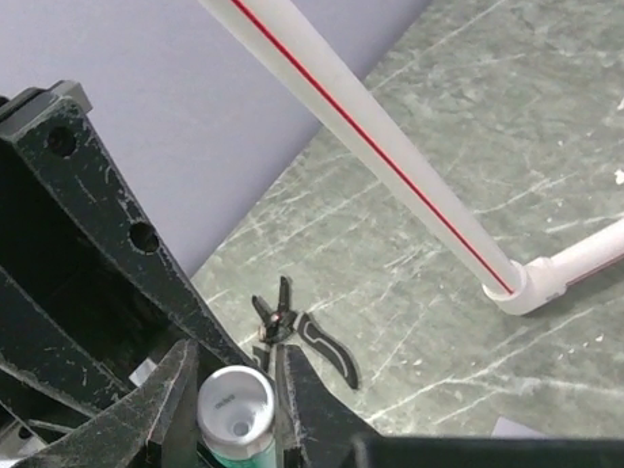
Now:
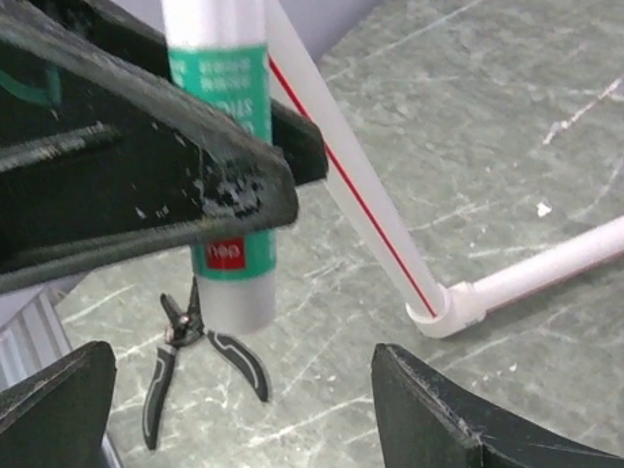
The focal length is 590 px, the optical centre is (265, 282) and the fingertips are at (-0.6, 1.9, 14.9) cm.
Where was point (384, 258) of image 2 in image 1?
[452, 244]
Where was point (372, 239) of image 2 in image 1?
[436, 223]
